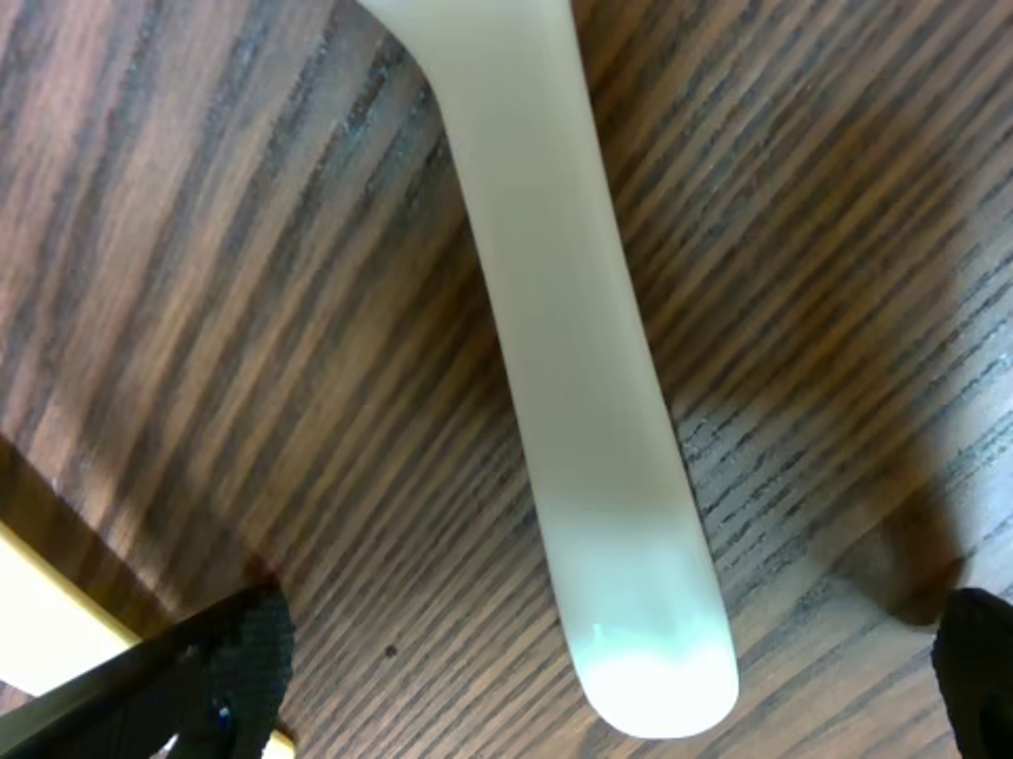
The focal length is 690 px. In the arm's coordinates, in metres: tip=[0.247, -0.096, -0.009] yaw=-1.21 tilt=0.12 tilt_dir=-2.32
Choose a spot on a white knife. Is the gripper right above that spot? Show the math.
White knife: pixel (562, 357)
Spot straight below the gripper: (600, 627)
Error right in the picture: about -0.004 m
Error up in the picture: about 0.042 m
Picture right, in the arm's axes = (cos(yaw), sin(yaw)) = (cos(-1.21), sin(-1.21)) = (0.353, -0.936)
Picture up, in the arm's axes = (-sin(yaw), cos(yaw)) = (0.936, 0.353)
Move = error right * picture right + error up * picture up = -0.004 * (0.353, -0.936) + 0.042 * (0.936, 0.353) = (0.038, 0.019) m
Goal = tip + move = (0.247, -0.096) + (0.038, 0.019) = (0.285, -0.077) m
Distance to move = sqrt(0.038^2 + 0.019^2) = 0.042 m
Lined up (within 0.02 m)? 0.042 >= 0.02, so no
